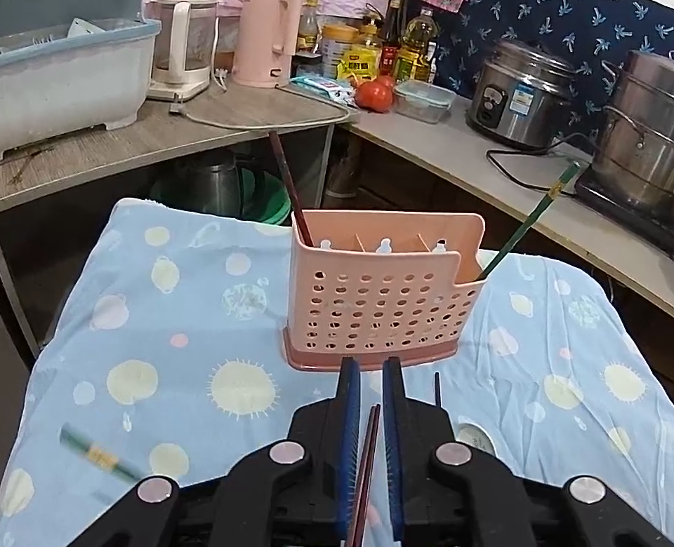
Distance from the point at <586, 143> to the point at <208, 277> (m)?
1.168 meters

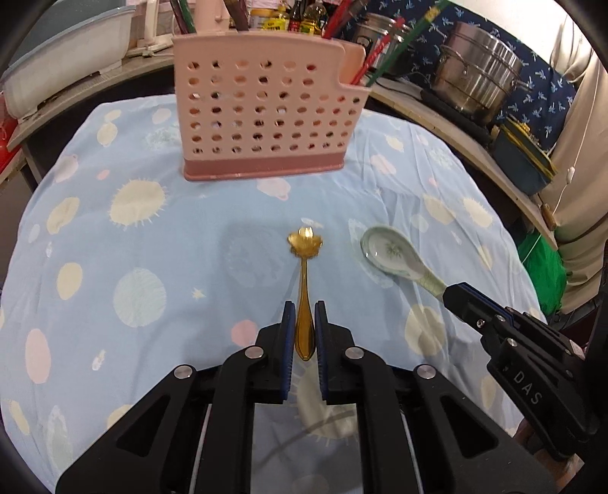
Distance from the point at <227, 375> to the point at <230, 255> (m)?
0.120 meters

